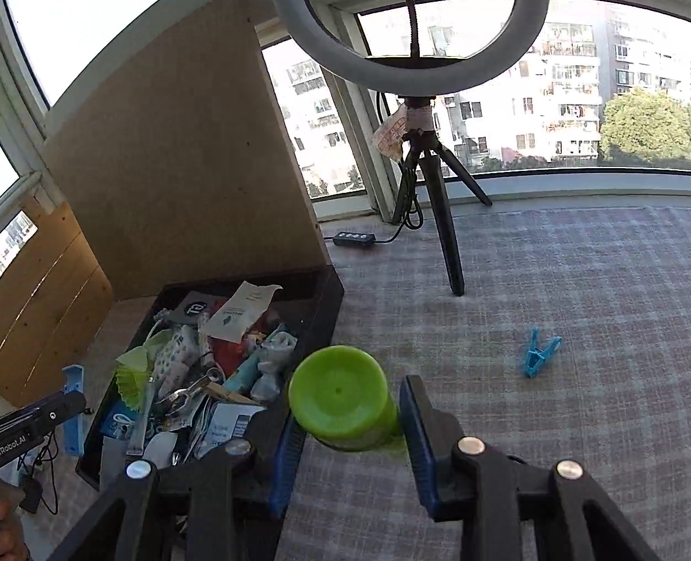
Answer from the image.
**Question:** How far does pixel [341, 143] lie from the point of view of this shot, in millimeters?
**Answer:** 489 mm

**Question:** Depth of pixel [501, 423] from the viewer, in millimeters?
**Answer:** 257 mm

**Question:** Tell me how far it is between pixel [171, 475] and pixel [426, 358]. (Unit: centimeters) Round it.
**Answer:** 29 cm

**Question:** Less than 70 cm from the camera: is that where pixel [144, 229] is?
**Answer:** yes

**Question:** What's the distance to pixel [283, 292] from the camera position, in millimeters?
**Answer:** 450 mm

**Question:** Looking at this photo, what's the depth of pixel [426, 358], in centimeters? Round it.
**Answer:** 33 cm

